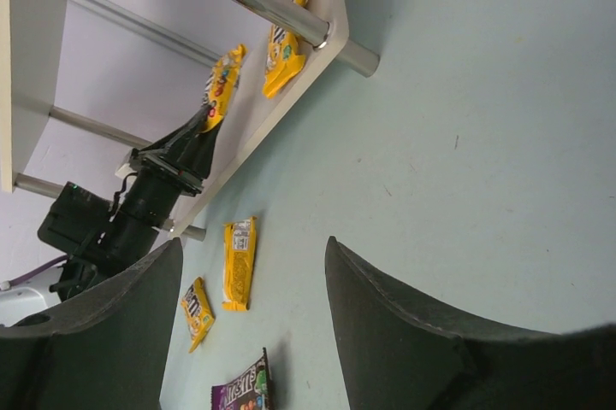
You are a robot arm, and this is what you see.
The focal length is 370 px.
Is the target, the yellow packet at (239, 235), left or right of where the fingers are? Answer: left
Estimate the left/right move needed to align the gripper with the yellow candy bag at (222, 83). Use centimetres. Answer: left 3.9
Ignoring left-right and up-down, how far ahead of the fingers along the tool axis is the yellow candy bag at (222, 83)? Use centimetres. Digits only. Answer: 31.3
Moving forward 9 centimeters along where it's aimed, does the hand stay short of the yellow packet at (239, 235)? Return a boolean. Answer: true
